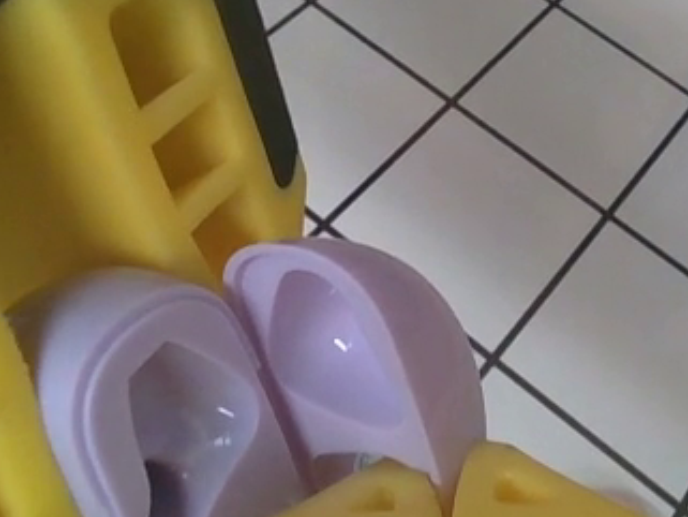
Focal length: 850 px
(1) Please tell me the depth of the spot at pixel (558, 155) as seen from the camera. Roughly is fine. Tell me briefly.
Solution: Relative to the camera, the spot at pixel (558, 155) sits at a depth of 0.43 meters.
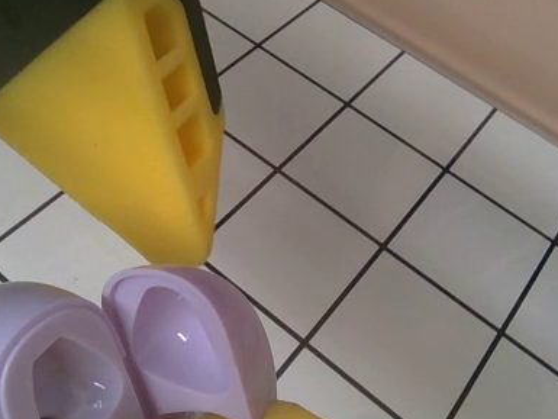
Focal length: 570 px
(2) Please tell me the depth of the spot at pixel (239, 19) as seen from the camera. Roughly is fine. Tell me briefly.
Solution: Relative to the camera, the spot at pixel (239, 19) sits at a depth of 0.54 meters.
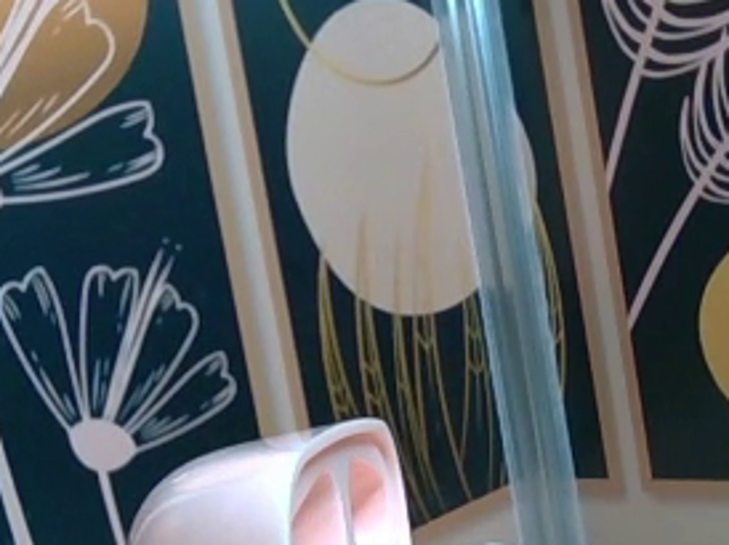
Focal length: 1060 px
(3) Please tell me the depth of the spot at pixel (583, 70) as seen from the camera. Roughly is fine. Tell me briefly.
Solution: Relative to the camera, the spot at pixel (583, 70) sits at a depth of 0.84 meters.
